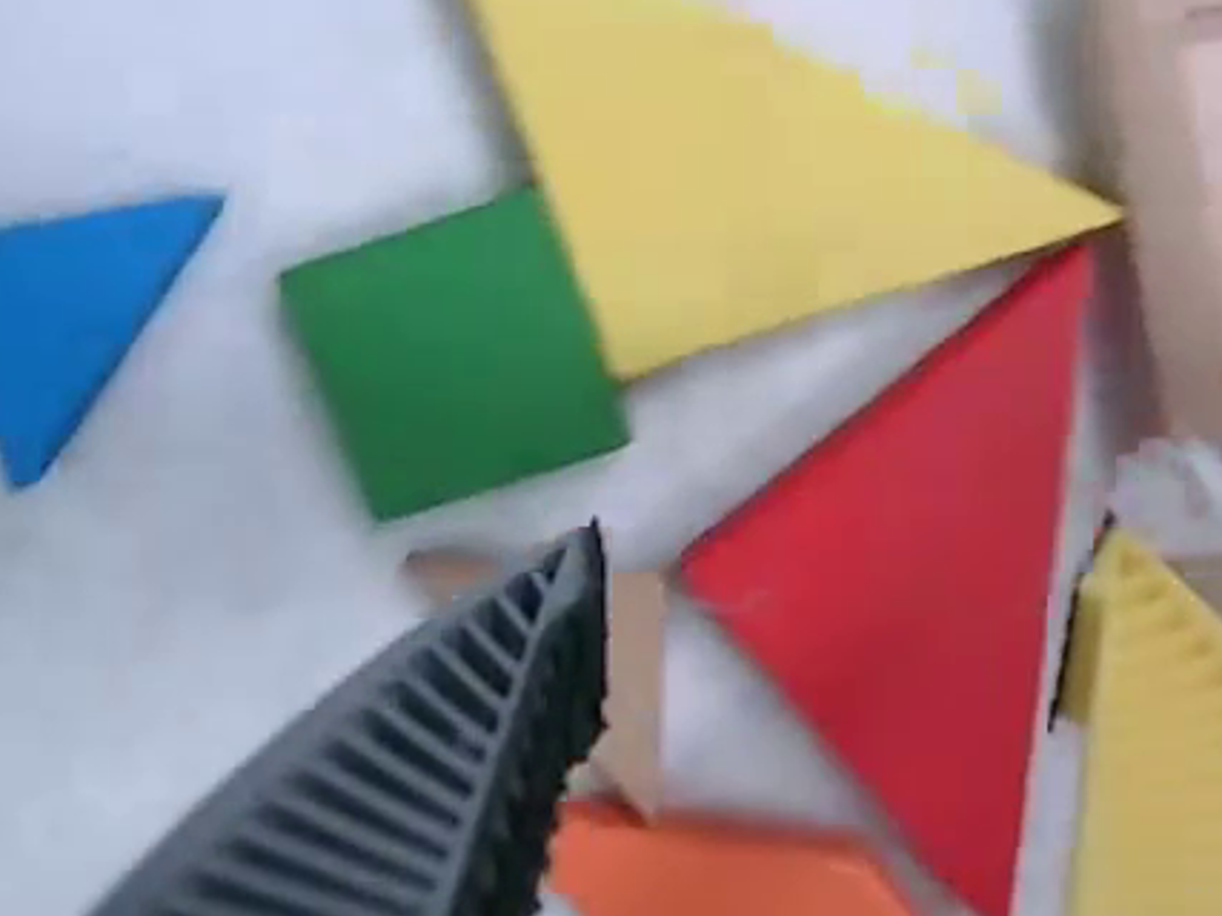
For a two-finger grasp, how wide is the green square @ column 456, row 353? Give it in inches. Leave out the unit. 1.4
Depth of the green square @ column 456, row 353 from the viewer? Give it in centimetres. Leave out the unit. 16.7
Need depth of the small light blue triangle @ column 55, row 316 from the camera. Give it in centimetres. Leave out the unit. 16.5
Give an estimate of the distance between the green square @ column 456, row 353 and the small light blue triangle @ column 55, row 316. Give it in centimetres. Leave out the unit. 5.1
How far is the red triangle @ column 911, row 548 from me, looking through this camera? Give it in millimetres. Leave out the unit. 171
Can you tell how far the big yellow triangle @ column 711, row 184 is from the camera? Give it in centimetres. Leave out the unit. 16.6
